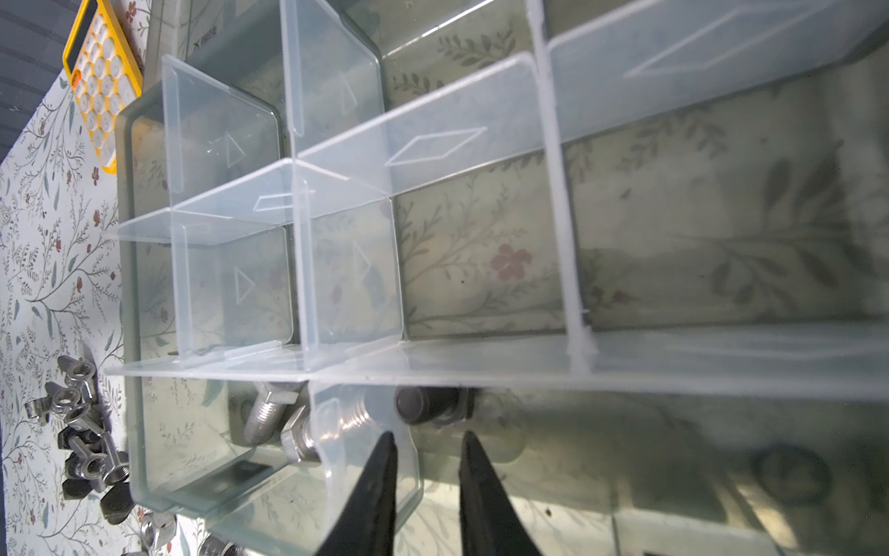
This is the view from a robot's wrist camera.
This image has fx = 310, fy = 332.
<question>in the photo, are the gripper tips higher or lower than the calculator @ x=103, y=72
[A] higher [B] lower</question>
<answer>B</answer>
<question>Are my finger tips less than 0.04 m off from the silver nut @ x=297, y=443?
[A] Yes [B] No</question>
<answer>B</answer>
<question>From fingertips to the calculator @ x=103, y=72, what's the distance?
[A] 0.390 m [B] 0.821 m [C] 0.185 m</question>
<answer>A</answer>
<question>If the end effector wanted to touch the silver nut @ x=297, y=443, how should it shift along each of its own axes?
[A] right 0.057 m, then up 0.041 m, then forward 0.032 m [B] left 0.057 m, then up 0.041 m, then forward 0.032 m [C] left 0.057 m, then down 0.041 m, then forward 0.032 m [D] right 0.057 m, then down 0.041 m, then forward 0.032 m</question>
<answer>C</answer>
